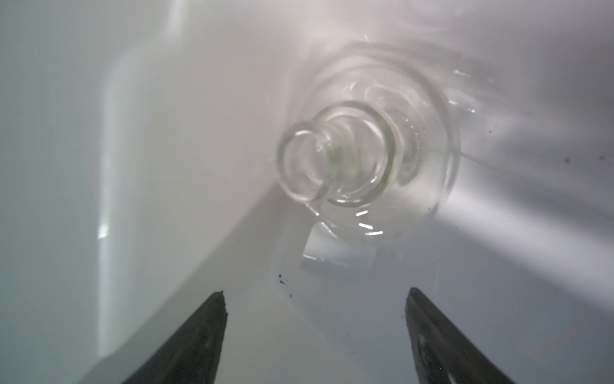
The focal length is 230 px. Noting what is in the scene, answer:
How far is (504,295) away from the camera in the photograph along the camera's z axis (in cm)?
12.3

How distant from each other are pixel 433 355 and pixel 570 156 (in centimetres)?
10.1

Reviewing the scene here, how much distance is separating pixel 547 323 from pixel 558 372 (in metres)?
0.024

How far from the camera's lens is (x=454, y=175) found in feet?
0.402

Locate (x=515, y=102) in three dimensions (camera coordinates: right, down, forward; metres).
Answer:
(0.098, -0.040, 0.102)

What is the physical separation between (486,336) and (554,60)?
0.440 ft

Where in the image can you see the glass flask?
[363,161]

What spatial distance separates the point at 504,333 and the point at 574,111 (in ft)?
0.357

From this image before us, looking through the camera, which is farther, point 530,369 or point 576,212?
point 530,369

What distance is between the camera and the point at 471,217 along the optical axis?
123 mm

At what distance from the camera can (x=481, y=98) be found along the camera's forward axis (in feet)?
0.353

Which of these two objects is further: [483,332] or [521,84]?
[483,332]

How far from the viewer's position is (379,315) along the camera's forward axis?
0.539 feet

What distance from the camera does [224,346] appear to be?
0.626 ft

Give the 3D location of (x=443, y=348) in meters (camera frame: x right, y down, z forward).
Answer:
(0.041, 0.044, 0.072)

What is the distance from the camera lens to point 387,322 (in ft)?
0.533

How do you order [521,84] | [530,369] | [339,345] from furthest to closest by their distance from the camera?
[339,345] → [530,369] → [521,84]

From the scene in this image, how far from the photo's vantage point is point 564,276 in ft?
0.359
